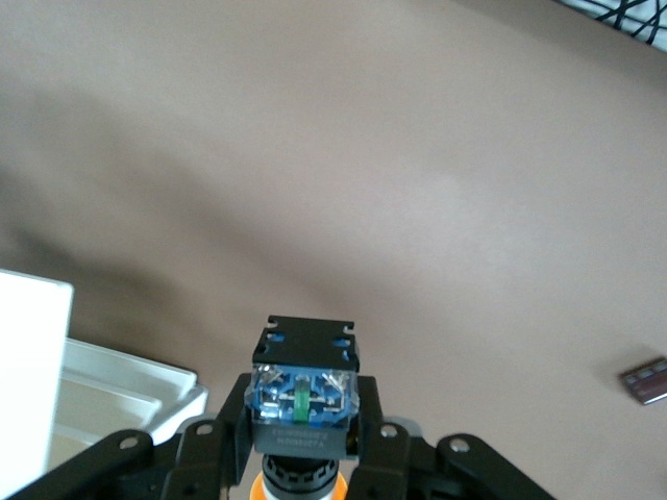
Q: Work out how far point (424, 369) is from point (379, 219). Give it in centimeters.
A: 17.0 centimetres
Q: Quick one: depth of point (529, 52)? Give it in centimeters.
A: 40.8 centimetres
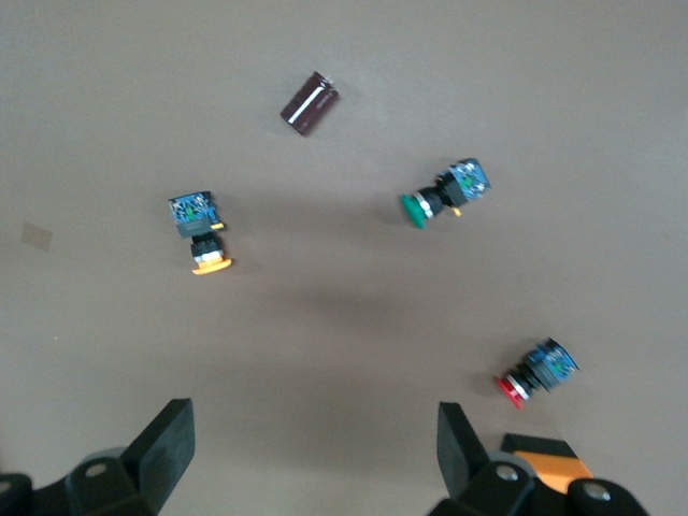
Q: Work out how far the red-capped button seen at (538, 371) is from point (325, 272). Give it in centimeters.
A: 24.7 centimetres
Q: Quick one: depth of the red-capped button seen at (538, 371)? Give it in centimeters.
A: 43.4 centimetres
